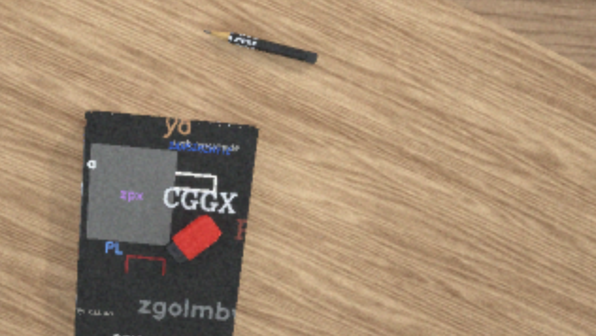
Q: how far apart the book at <144, 216> and the pencil at <266, 46>
A: 156 millimetres
Q: Quick one: depth of the pencil at <266, 46>?
A: 432 millimetres
Q: Need depth of the book at <144, 216> from the camera.
A: 423 millimetres
Q: If I drew a straight line from point <144, 291> to the plug at <193, 238>, how long would it be?
A: 63 millimetres
Q: Depth estimate for point <44, 68>, please.
A: 411 millimetres
Q: Report the depth value at point <389, 65>.
A: 460 millimetres
